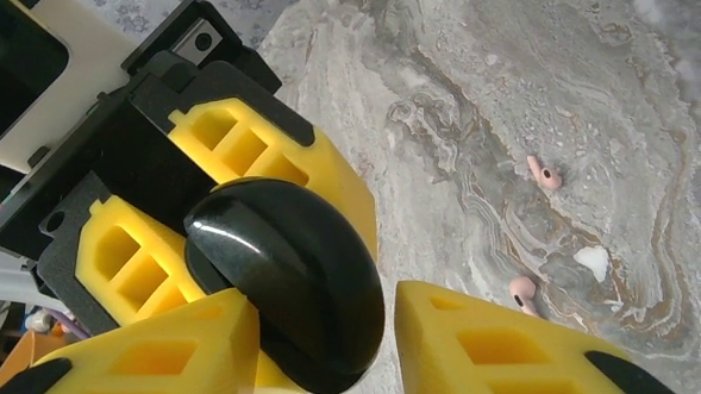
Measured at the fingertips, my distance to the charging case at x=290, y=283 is 1.7 cm.
